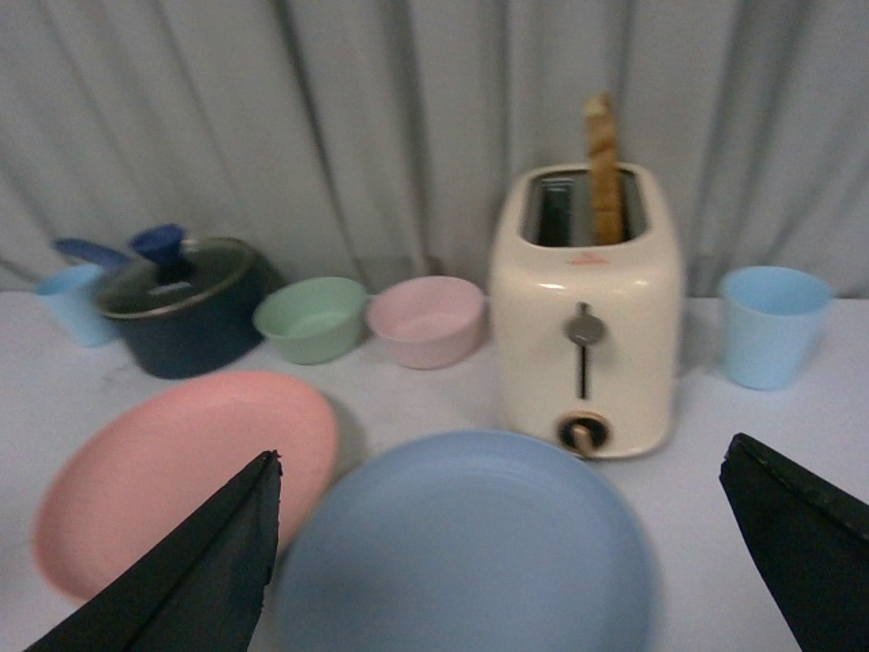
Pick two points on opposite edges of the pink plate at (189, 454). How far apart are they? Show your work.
True span ≈ 22.8 cm
Edge pixels: (35, 519), (338, 436)
Span in the image = √((338 − 35)² + (519 − 436)²) = 314 px
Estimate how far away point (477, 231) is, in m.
0.552
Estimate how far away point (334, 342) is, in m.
0.550
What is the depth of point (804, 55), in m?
0.390
